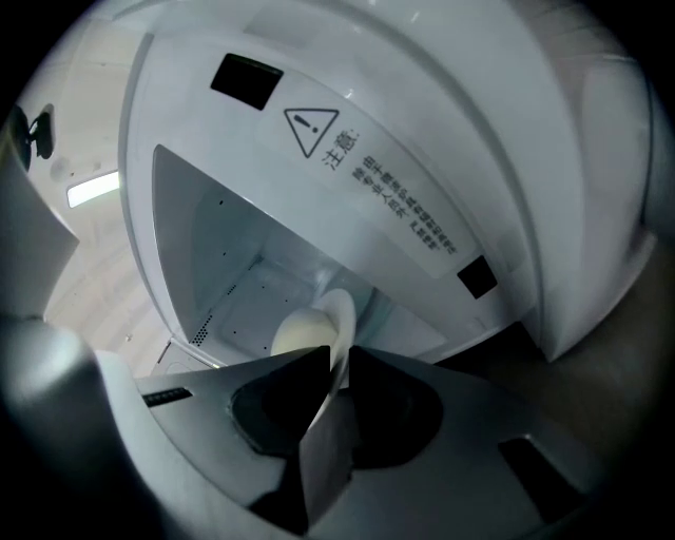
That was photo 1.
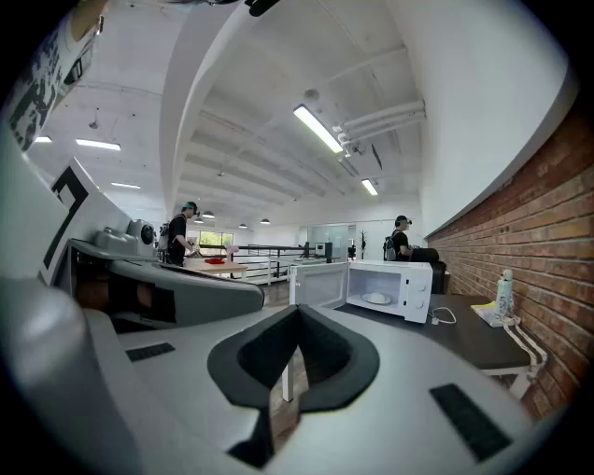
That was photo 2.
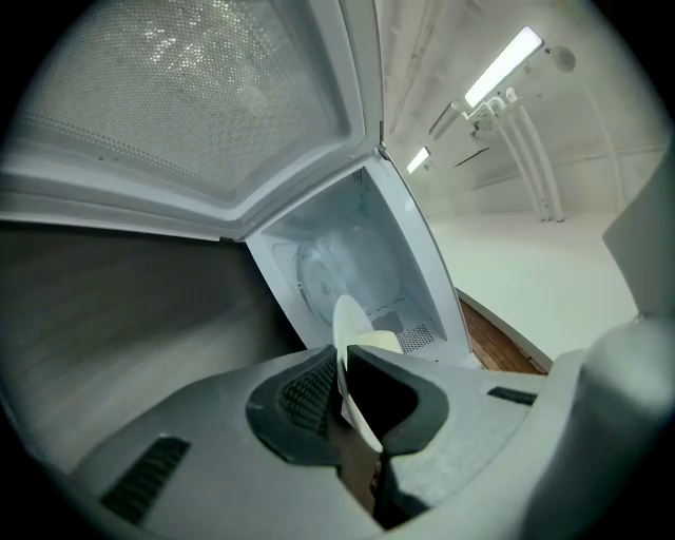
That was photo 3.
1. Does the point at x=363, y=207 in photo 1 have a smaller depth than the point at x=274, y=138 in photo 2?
Yes.
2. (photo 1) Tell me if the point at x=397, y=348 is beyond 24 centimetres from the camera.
No.
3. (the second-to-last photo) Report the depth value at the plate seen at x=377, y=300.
65.6 centimetres.
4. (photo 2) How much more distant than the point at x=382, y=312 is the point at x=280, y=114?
138.3 centimetres.
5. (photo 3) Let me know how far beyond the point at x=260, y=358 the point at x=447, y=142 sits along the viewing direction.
157.9 centimetres.
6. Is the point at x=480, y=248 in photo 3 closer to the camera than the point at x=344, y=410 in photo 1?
No.
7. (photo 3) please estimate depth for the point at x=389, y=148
374.6 centimetres.
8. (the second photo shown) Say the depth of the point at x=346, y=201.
517.1 centimetres.
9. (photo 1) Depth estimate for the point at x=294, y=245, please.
36.9 centimetres.
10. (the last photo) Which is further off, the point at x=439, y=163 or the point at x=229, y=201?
The point at x=439, y=163.
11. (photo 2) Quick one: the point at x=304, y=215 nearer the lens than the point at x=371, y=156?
No.
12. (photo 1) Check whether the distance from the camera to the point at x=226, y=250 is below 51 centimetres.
Yes.
